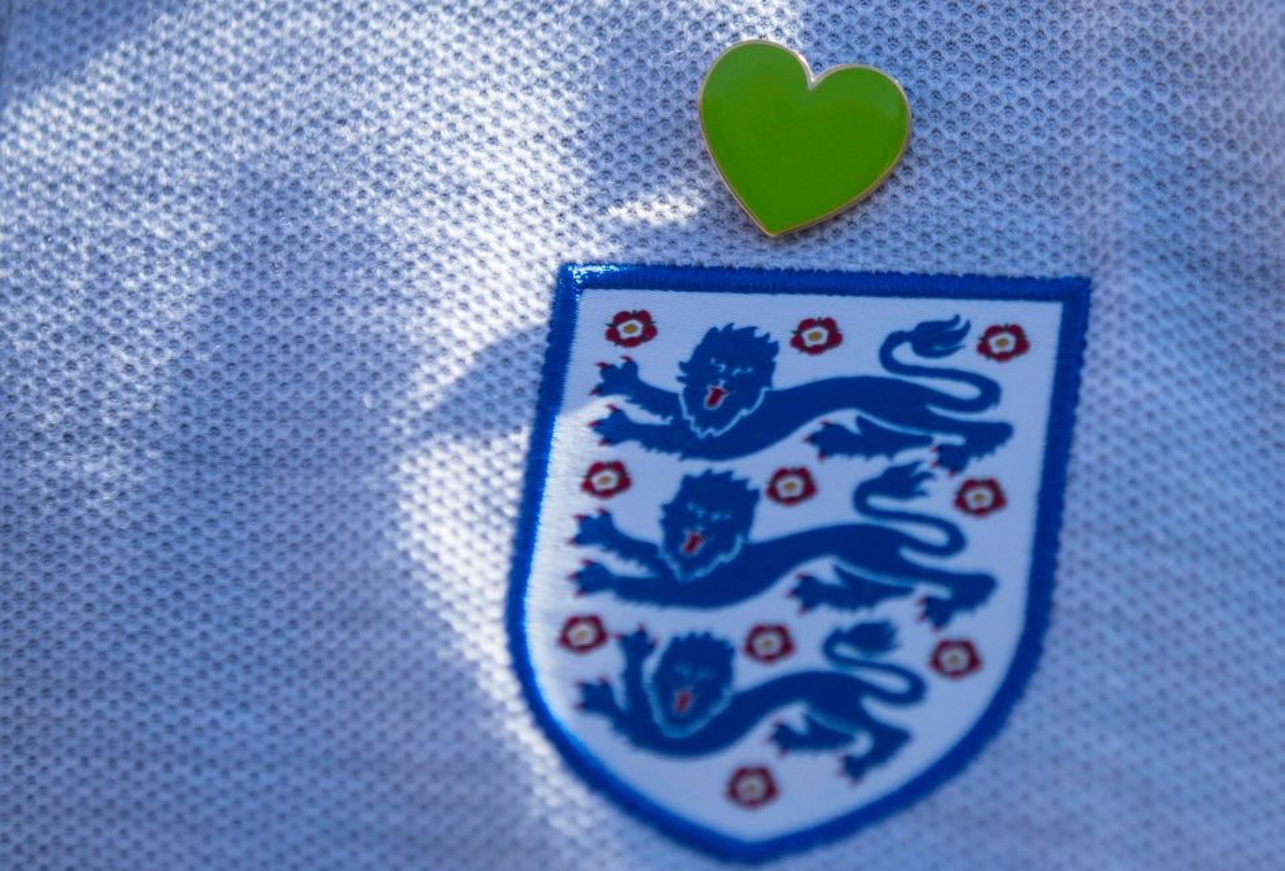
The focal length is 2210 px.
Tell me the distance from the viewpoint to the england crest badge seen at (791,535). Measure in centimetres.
26.0 cm
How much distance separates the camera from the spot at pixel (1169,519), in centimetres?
25.9 cm
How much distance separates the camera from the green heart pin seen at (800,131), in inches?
11.1 in
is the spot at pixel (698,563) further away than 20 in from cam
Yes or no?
No
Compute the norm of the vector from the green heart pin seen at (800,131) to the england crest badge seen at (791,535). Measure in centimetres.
5.5 cm
